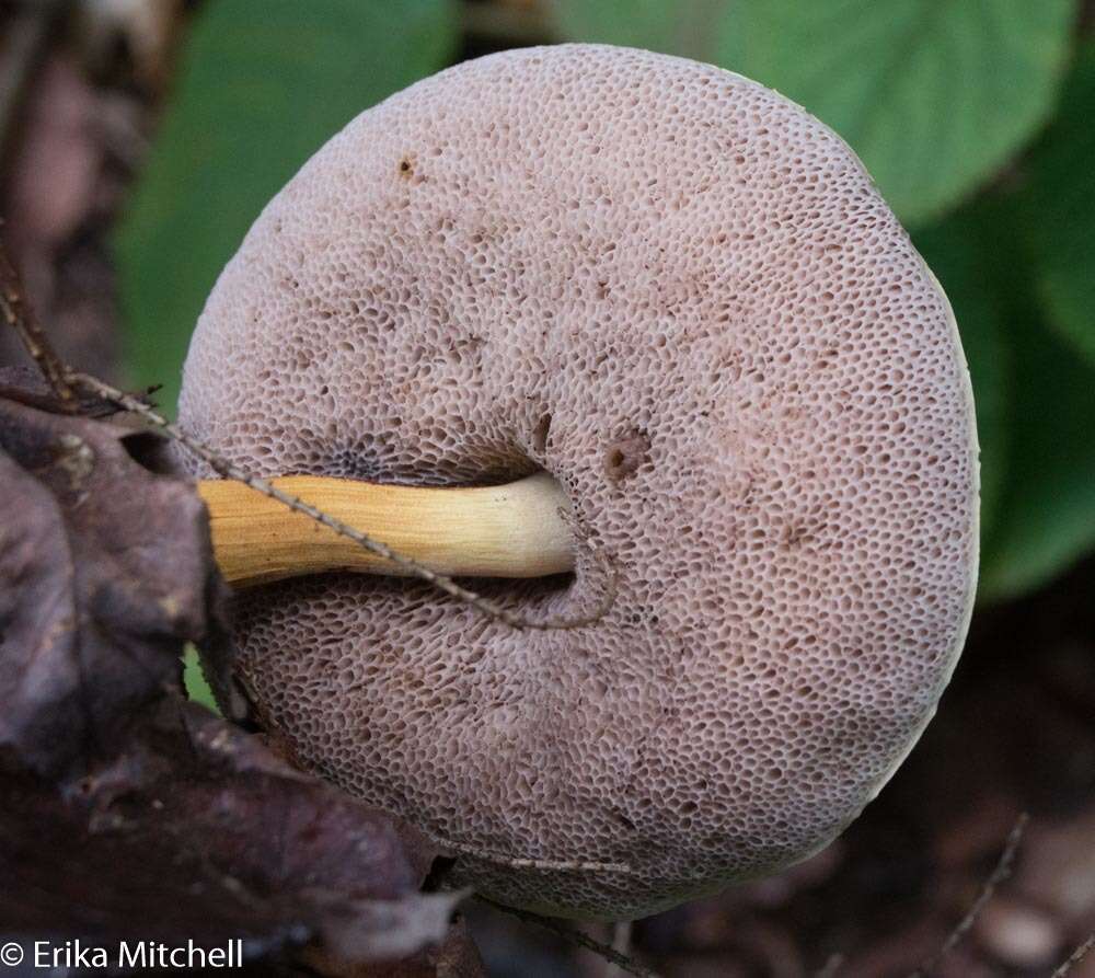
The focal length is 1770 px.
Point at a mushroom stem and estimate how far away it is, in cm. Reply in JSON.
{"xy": [395, 521], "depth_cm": 18.6}
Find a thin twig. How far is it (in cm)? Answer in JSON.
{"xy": [309, 507], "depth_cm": 17.5}
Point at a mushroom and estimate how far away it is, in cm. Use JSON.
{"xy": [660, 446], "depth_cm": 17.3}
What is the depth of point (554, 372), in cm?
17.9
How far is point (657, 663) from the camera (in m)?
0.175
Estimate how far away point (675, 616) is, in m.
0.173
